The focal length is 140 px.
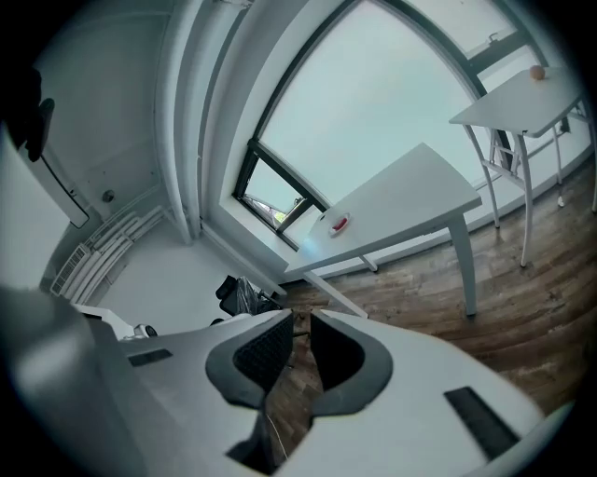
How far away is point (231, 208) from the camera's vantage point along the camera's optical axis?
1.769m

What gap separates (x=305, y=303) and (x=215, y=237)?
1677 mm

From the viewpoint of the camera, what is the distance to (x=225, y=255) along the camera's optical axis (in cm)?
242.5

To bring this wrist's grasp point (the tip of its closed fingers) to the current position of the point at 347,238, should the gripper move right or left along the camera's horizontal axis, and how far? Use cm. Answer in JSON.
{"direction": "right", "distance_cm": 16.7}

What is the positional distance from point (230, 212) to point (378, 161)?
5.702ft

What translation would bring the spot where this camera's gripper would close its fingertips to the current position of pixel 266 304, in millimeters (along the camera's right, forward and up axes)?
(-355, 1346, -672)

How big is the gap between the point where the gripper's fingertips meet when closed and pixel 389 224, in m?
0.336

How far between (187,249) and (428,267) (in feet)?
10.357

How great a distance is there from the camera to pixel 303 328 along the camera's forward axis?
54.41 inches

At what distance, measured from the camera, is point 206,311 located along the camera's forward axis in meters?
1.995

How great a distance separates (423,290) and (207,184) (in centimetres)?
226.3

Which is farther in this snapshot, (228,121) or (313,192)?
(313,192)

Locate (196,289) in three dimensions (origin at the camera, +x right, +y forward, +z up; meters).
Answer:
(-1.751, 2.017, -0.866)

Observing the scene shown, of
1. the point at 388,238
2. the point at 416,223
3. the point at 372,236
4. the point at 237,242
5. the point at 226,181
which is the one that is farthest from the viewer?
the point at 237,242

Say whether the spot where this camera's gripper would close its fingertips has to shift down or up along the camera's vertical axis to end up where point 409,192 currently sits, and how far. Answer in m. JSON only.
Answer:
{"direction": "up", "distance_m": 0.182}

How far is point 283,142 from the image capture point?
1.109 meters

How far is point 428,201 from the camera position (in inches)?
9.81

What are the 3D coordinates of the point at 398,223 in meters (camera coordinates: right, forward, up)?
(0.240, 0.298, 0.037)

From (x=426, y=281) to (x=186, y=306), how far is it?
10.072 feet

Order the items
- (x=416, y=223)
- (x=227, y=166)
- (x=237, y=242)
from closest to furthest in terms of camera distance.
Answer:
1. (x=416, y=223)
2. (x=227, y=166)
3. (x=237, y=242)

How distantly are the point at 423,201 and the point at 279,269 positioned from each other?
7.367ft

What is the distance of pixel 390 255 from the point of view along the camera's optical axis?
1083mm

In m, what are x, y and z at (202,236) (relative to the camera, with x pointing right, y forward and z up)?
(-1.769, 2.302, 0.044)

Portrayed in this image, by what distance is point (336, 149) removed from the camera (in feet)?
3.241

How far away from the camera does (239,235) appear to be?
204.3 centimetres

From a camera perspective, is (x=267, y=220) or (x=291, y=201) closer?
(x=291, y=201)
